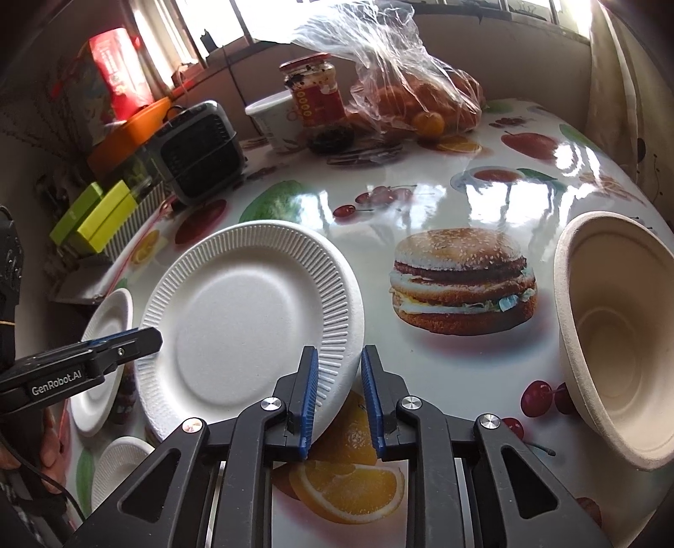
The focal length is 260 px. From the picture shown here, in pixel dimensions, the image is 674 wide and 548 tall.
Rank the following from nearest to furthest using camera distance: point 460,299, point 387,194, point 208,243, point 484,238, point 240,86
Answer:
1. point 460,299
2. point 484,238
3. point 208,243
4. point 387,194
5. point 240,86

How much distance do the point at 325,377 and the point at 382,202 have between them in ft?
0.498

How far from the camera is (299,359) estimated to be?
13.8cm

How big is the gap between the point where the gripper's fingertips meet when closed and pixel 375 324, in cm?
2.9

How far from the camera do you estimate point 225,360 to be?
0.149 metres

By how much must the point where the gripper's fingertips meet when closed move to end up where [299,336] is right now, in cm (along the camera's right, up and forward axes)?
(-2.2, 0.8, 1.7)

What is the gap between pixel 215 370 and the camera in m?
0.146

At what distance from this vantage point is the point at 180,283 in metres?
0.184

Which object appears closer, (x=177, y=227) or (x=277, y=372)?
(x=277, y=372)

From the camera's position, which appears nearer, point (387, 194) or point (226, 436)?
point (226, 436)

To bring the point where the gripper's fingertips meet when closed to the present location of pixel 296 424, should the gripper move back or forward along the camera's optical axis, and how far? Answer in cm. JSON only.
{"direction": "back", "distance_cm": 5.8}

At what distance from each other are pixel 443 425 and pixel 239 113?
2.264ft

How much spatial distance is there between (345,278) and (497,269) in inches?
3.79

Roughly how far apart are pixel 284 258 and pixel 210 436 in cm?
13.0

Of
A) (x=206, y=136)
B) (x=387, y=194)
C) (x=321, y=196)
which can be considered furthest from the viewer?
(x=206, y=136)

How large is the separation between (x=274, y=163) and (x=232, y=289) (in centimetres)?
23.9

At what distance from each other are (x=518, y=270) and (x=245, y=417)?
164 millimetres

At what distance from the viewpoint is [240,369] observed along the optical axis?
0.471ft

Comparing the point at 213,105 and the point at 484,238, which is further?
the point at 213,105

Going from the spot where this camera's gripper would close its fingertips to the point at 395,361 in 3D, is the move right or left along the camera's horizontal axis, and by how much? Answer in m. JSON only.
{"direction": "right", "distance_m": 0.029}

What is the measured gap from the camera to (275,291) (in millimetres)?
169

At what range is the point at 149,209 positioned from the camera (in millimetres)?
425

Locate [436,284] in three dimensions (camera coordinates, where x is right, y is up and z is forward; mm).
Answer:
(60, 1, 147)

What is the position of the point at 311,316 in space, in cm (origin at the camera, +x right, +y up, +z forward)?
(-1.5, -1.8, 15.0)

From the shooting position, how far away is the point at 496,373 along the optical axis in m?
0.106

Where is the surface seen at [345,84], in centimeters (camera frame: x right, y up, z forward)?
(1.7, 40.9, 40.9)

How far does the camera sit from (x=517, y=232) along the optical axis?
0.152m
